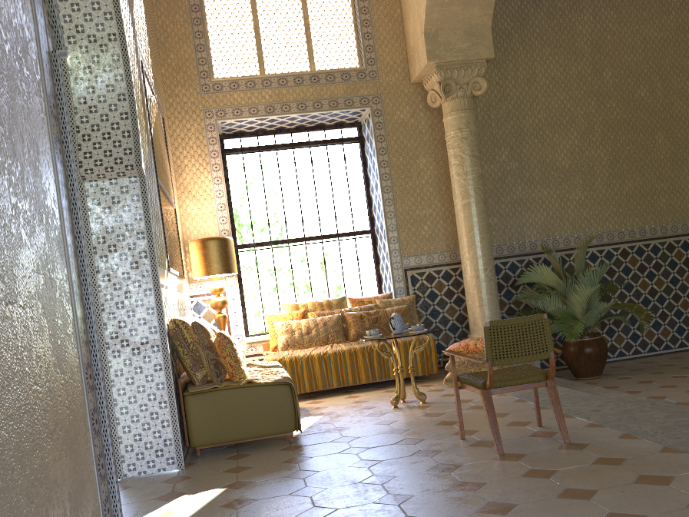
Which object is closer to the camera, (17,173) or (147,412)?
(17,173)

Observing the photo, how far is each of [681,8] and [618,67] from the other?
6.03 ft

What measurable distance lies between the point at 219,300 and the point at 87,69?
192 inches

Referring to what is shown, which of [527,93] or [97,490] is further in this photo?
[527,93]

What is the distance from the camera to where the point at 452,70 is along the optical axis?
472 inches

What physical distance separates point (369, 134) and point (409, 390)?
5175 millimetres

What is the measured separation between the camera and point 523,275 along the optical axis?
466 inches

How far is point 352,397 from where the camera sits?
10496 millimetres

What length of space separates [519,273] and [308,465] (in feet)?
25.1

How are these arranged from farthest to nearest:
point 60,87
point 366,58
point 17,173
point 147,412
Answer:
point 366,58, point 147,412, point 60,87, point 17,173

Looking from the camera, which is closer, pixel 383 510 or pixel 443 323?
pixel 383 510

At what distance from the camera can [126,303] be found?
23.1ft

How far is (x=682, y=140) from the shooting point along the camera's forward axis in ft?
45.0

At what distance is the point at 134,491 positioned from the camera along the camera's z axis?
636 centimetres

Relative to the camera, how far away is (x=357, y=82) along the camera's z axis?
1277 centimetres

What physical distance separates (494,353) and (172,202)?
6144 mm

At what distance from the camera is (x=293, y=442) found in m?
7.65

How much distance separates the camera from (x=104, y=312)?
700cm

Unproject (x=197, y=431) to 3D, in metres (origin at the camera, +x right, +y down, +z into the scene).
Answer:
(-1.63, 1.91, 7.41)

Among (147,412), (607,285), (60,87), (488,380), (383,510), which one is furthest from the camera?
(607,285)

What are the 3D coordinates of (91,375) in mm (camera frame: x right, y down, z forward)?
(-1336, 617, 3553)

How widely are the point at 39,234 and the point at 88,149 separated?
4.34 metres

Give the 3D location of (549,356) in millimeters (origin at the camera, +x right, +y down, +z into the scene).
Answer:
(1882, 896, 6202)
